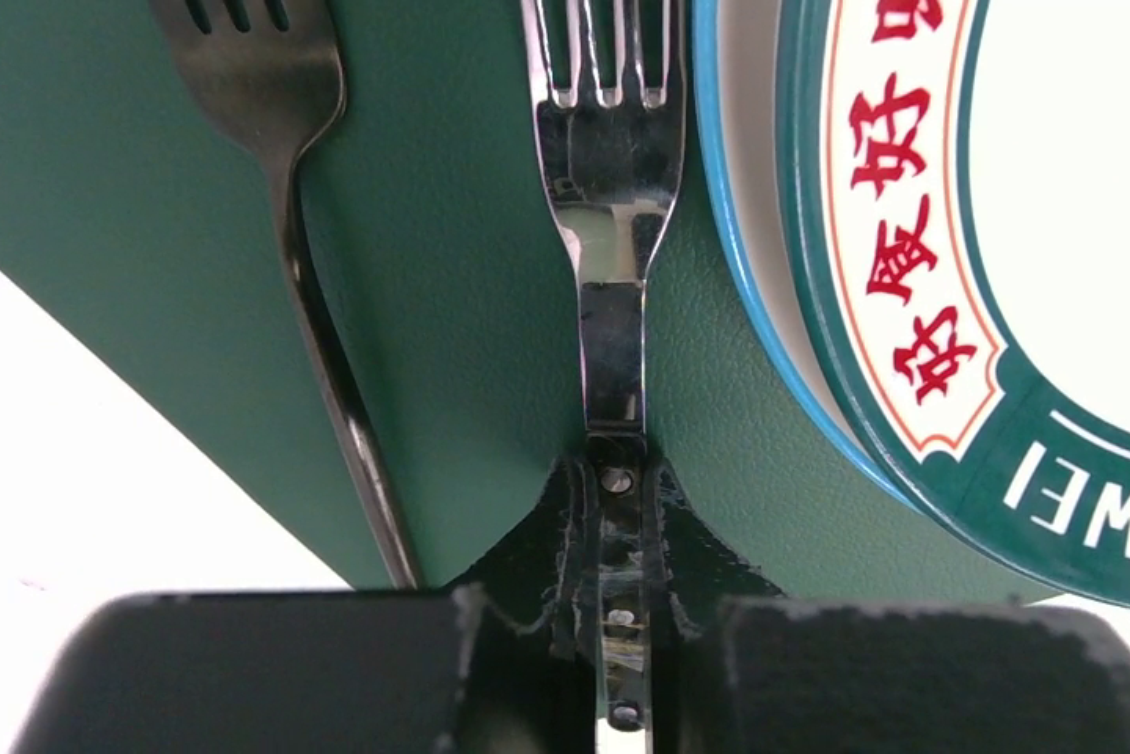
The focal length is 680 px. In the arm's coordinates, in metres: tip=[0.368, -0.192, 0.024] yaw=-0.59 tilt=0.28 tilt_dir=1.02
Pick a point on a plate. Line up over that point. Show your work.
Plate: pixel (1031, 161)
Where the gripper would land: (625, 455)
Gap right in the image ~ 0.061 m
Gap up in the image ~ 0.071 m
Image right, in the arm's axes = (cos(yaw), sin(yaw)) = (cos(-0.59), sin(-0.59)) = (0.831, -0.556)
Image up, in the arm's axes = (-sin(yaw), cos(yaw)) = (0.556, 0.831)
Move = gap right * image right + gap up * image up = 0.061 * (0.831, -0.556) + 0.071 * (0.556, 0.831) = (0.090, 0.025) m
Target = tip + move = (0.368, -0.192) + (0.090, 0.025) = (0.458, -0.167) m
Length of the move = sqrt(0.090**2 + 0.025**2) = 0.093 m
Lined up already (within 0.02 m)? 0.093 >= 0.02, so no
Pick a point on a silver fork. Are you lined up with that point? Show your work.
Silver fork: pixel (255, 54)
Where the gripper would land: (625, 455)
Gap right in the image ~ -0.057 m
Gap up in the image ~ 0.083 m
Image right, in the arm's axes = (cos(yaw), sin(yaw)) = (cos(-0.59), sin(-0.59)) = (0.831, -0.556)
Image up, in the arm's axes = (-sin(yaw), cos(yaw)) = (0.556, 0.831)
Move = gap right * image right + gap up * image up = -0.057 * (0.831, -0.556) + 0.083 * (0.556, 0.831) = (-0.001, 0.101) m
Target = tip + move = (0.368, -0.192) + (-0.001, 0.101) = (0.367, -0.091) m
Length of the move = sqrt((-0.001)**2 + 0.101**2) = 0.101 m
Lined up (within 0.02 m)? 0.101 >= 0.02, so no
